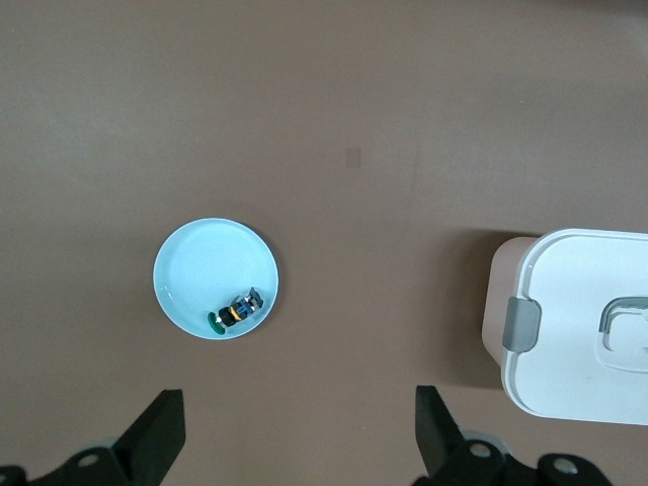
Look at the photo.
Operator: Tell me if the green switch is further right than the fingers.
1. Yes 2. No
Robot: 2.
Operator: Would a 7 in advance of the TCP along its approach vector fall short of the green switch?
1. Yes 2. No
Robot: 1.
Operator: From the fingertips, how far forward (along the gripper axis) is the box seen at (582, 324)?
1. 6.3 in 2. 11.3 in
Robot: 2.
Operator: The box, relative to the gripper: left side or right side?
1. left 2. right
Robot: 2.
